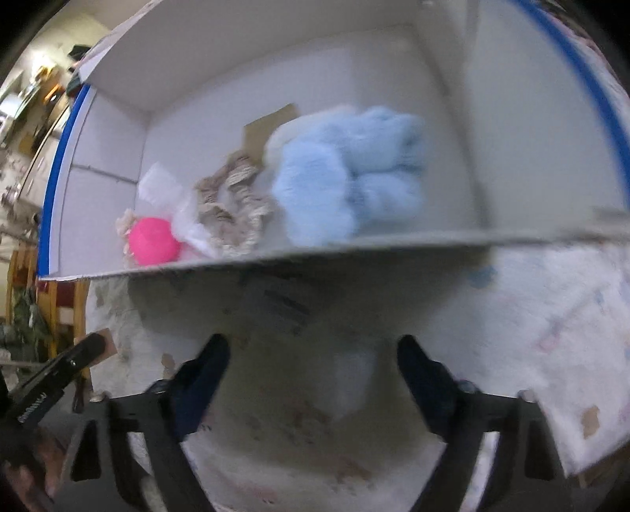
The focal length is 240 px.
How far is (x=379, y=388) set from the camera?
0.402 ft

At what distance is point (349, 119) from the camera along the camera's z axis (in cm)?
10.1

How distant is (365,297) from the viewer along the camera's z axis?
0.447 ft

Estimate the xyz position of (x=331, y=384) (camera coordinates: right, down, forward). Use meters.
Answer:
(0.011, 0.066, 0.132)

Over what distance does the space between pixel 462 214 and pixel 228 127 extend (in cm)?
19.6

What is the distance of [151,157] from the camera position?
0.21m

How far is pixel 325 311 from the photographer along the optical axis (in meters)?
0.14

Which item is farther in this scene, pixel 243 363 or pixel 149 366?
pixel 149 366

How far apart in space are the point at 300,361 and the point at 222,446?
0.10 m

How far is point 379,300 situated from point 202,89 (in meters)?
0.28

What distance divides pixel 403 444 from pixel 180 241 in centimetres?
21.5

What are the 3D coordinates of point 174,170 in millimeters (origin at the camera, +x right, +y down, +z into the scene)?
(-138, -102, 197)

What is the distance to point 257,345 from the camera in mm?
152

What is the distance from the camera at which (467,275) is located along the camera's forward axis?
0.12 metres

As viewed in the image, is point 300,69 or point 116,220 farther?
point 116,220

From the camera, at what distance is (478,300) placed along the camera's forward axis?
0.11m

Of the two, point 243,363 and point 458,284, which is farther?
point 243,363

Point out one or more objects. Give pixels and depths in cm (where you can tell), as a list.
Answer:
- fluffy light-blue plush (351,177)
- pink ball (154,240): 16.1 cm
